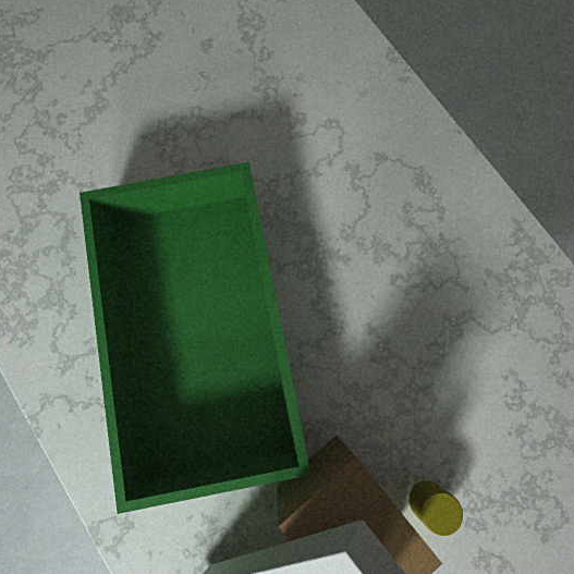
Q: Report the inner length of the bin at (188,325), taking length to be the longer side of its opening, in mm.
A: 254 millimeters
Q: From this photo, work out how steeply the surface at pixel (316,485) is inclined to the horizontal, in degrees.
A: 89 deg
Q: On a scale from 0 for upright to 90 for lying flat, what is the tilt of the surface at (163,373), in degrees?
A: 90 deg
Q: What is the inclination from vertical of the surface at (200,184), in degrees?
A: 1 deg
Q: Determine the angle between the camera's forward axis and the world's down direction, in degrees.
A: 10 deg
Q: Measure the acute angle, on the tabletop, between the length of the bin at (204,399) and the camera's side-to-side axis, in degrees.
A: 79 deg
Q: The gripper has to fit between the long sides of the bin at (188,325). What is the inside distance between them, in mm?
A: 139 millimeters
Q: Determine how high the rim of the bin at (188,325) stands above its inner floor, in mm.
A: 62 millimeters
